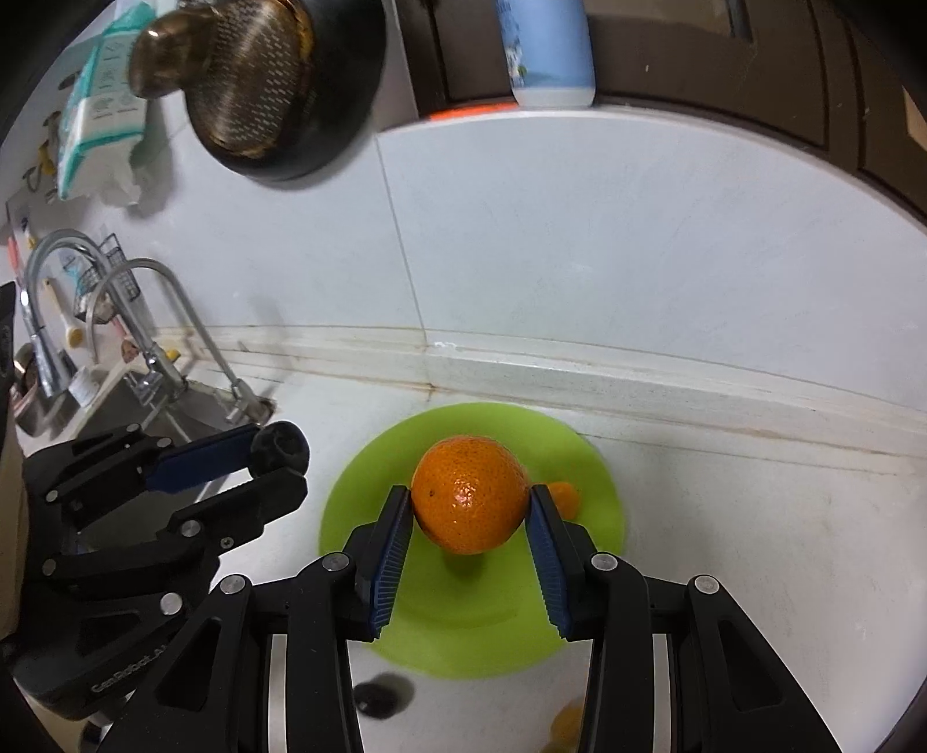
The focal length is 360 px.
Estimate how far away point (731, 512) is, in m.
0.22
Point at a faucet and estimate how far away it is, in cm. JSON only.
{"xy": [249, 406], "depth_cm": 37.5}
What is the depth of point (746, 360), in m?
0.23
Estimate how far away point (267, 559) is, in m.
0.25
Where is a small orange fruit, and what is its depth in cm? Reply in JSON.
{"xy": [471, 485], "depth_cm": 10.4}
